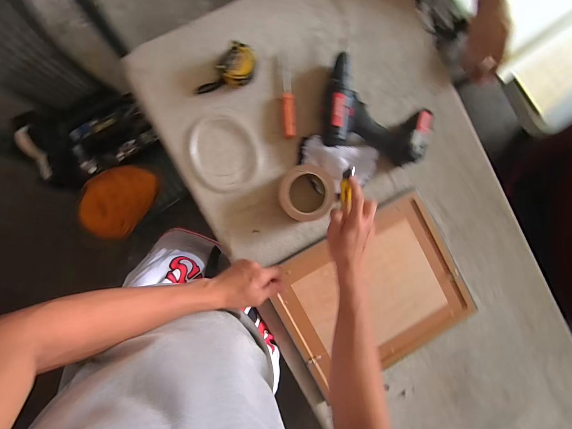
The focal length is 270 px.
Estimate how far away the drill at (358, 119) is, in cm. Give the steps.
Edge pixels: (323, 94), (432, 126)
Real size ≈ 22.6 cm
Size in the image = √((432 − 323)² + (126 − 94)²) = 114 px
Depth = focal length × real size ÷ size in the image = 270 × 22.6 ÷ 114 = 53.5 cm
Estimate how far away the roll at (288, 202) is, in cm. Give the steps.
Edge pixels: (277, 193), (334, 193)
Real size ≈ 11.3 cm
Size in the image = 334 − 277 = 57 px
Depth = focal length × real size ÷ size in the image = 270 × 11.3 ÷ 57 = 53.5 cm
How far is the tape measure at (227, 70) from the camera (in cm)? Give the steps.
Edge pixels: (238, 41), (198, 94)
Real size ≈ 13.0 cm
Size in the image = √((238 − 198)² + (94 − 41)²) = 66 px
Depth = focal length × real size ÷ size in the image = 270 × 13.0 ÷ 66 = 53.2 cm
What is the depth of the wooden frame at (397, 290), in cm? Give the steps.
Edge pixels: (291, 337), (448, 249)
Real size ≈ 38.1 cm
Size in the image = √((448 − 291)² + (337 − 249)²) = 180 px
Depth = focal length × real size ÷ size in the image = 270 × 38.1 ÷ 180 = 57.1 cm
